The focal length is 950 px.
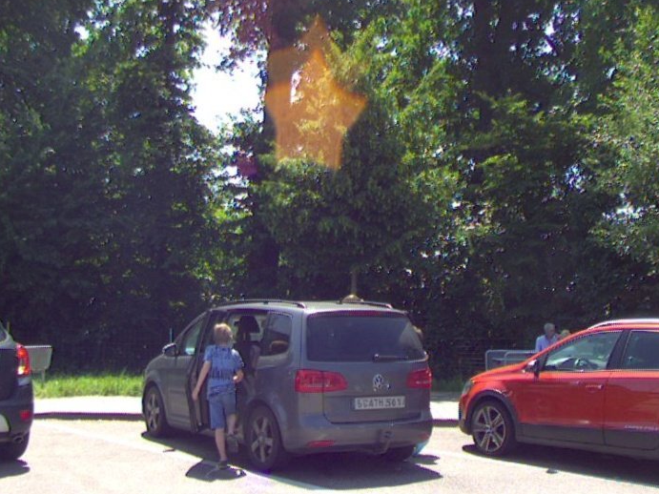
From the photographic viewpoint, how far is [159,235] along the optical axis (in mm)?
27364

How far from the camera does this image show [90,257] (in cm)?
3210

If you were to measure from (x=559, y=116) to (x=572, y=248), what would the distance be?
15.7ft

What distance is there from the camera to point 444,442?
11.2 meters

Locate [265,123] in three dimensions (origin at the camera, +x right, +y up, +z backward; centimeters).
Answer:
(-183, 327, -2641)

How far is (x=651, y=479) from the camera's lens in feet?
28.9

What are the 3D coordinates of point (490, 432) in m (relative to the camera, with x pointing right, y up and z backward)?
(1.75, -1.96, -10.49)

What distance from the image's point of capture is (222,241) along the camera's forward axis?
27.0m

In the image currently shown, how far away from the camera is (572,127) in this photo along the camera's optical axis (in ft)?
85.8

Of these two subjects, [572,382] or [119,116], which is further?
[119,116]

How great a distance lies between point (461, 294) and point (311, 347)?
57.5 feet

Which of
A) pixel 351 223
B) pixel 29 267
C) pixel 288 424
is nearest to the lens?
pixel 288 424

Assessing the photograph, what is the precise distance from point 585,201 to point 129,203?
41.7ft

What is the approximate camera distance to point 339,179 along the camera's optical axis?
58.8ft

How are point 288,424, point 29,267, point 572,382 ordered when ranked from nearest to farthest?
point 288,424 < point 572,382 < point 29,267

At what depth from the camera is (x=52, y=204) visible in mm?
26866

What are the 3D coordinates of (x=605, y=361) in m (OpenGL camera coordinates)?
(2.69, -1.10, -9.58)

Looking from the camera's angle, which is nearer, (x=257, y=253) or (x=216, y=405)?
(x=216, y=405)

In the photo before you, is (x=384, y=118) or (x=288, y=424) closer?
(x=288, y=424)

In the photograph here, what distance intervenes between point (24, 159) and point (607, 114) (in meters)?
15.3

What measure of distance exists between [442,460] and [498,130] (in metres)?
18.0

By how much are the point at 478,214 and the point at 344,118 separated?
10563 millimetres

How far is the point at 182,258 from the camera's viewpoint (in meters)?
27.1
